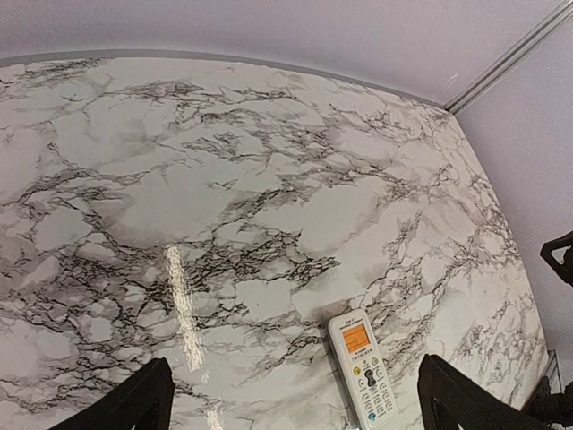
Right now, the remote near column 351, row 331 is 208 mm from the gripper tips.
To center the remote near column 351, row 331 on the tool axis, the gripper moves 57 mm to the right and 130 mm down.
